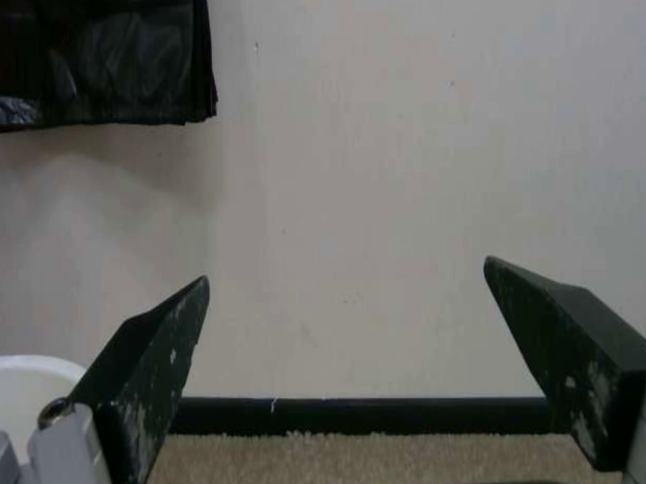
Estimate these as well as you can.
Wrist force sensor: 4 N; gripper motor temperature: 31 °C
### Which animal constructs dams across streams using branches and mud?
The beaver constructs dams from branches and mud.

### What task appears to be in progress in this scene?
Unclear; the open gripper holds nothing.

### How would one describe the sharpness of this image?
Somewhat soft and grainy

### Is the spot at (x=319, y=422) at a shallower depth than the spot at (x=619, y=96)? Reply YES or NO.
NO

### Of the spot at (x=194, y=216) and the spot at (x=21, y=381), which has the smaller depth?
spot at (x=21, y=381)

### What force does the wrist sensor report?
The wrist force sensor reports 4 N.

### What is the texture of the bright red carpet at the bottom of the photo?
The carpet is beige, not red; it looks short and fuzzy.

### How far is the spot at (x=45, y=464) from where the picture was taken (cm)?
6.4

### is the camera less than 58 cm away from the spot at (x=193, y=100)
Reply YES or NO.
YES

